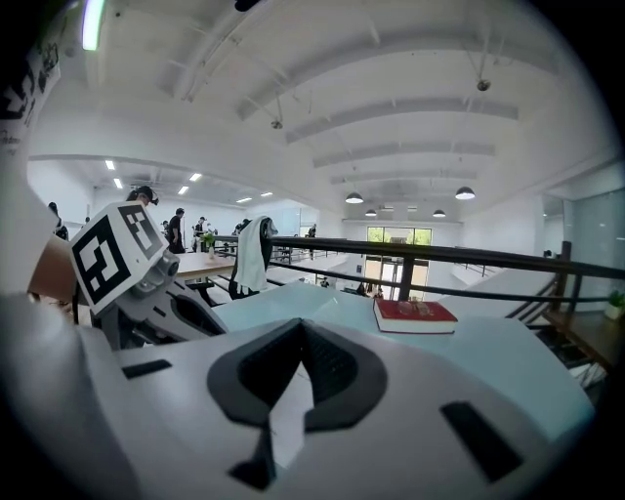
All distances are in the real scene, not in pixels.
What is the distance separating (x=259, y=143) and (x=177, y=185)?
3.579 metres

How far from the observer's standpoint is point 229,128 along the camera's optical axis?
2.489 meters

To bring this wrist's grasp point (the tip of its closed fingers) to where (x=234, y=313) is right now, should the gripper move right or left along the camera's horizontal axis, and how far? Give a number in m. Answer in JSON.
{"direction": "left", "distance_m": 0.248}

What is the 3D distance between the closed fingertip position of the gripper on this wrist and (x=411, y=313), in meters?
0.476

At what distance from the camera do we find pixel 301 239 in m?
1.065

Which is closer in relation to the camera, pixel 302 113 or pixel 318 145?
pixel 302 113

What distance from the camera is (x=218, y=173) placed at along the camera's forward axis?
2.661 metres

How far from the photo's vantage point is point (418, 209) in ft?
15.720

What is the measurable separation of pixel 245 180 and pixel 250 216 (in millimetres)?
2790

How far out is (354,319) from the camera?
1.564 ft

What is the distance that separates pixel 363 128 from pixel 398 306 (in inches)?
155.33

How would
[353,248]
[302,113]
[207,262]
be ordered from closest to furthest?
[353,248], [207,262], [302,113]

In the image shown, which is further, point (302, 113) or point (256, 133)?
point (256, 133)

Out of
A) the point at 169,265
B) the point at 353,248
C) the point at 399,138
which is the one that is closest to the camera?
the point at 169,265

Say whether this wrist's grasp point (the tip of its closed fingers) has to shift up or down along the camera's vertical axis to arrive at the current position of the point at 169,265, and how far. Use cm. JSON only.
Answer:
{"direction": "up", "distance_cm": 3.4}

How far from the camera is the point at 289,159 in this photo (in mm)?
3905

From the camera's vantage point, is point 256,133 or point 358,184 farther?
point 358,184

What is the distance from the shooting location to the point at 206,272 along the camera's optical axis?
1.065 metres

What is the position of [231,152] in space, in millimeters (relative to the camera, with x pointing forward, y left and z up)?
(2732, 1619, 2105)

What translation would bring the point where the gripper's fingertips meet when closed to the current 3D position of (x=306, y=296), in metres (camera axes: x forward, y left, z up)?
(0.574, -0.010, -0.176)

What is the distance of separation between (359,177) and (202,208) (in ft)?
19.263

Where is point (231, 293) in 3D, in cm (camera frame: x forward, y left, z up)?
(108.1, 58.5, -36.2)

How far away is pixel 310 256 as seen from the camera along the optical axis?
5.136 metres

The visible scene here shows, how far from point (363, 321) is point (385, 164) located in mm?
5013

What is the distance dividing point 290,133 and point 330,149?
4.199ft

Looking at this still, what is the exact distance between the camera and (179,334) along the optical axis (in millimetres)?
103

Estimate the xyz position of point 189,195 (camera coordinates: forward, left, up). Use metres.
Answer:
(4.493, 4.280, 1.943)
